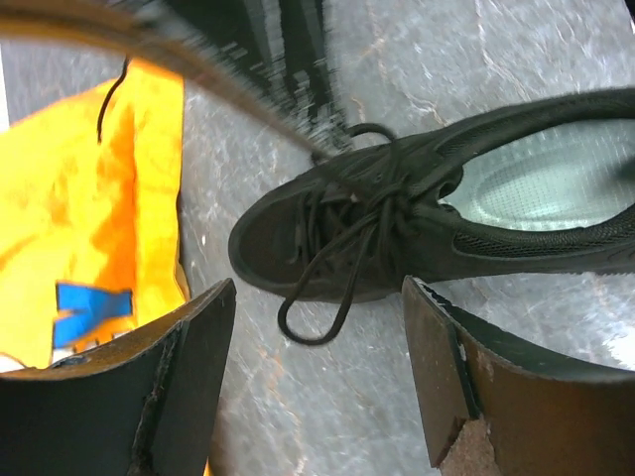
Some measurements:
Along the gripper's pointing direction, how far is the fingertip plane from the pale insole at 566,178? 6.0 centimeters.
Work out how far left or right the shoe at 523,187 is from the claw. 10.4 centimeters right.
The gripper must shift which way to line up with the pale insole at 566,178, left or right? Right.
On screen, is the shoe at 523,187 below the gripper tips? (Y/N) N.
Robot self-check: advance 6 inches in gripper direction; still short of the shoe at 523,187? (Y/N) N.
